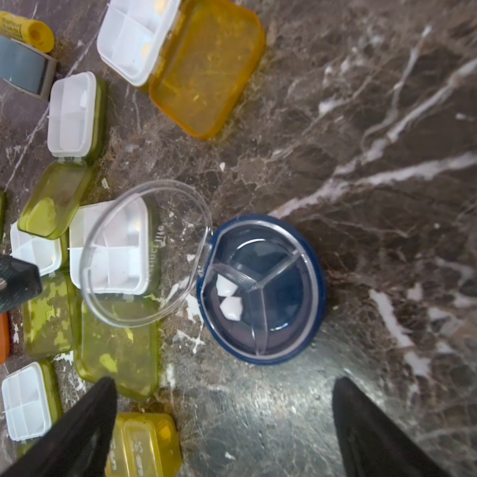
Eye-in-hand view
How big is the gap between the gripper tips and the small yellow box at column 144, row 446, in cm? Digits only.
12.0
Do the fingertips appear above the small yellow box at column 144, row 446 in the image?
yes
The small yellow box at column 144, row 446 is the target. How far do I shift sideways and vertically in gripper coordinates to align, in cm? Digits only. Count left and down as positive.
(5.1, 10.3)
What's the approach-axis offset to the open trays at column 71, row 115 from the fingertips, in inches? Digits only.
7.5
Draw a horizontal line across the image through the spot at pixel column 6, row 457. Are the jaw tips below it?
no
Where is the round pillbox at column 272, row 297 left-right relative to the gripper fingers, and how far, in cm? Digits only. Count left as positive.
-2.6
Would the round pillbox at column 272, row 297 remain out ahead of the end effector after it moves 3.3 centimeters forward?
yes
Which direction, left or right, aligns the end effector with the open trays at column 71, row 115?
left
